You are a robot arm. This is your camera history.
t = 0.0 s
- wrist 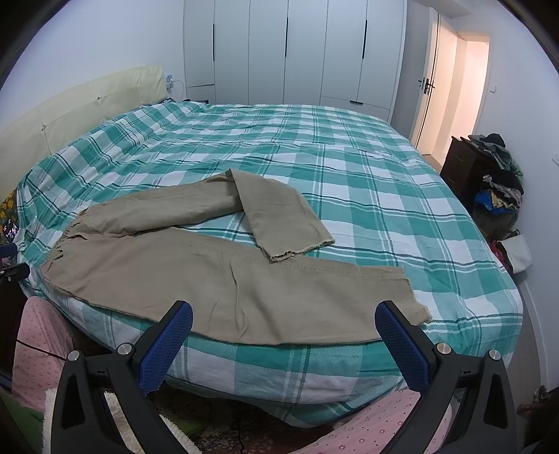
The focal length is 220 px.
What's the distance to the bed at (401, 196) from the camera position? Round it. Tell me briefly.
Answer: I'd estimate 61 cm.
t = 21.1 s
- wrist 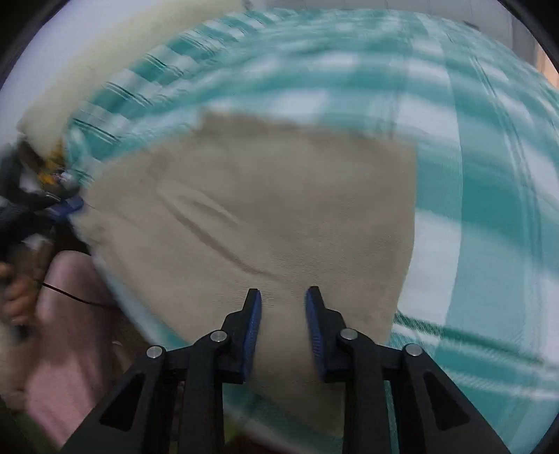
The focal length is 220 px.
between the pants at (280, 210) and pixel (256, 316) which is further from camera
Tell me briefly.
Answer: the pants at (280, 210)
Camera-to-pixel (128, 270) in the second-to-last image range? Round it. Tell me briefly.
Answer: Pixel (128, 270) in the second-to-last image sits about 37 cm away.
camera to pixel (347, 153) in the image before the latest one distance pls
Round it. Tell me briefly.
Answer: Estimated at 81 cm.
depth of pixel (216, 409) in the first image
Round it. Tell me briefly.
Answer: Its depth is about 54 cm.
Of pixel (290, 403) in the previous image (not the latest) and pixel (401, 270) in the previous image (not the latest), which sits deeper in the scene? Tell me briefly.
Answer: Pixel (401, 270) in the previous image (not the latest) is the farther one.
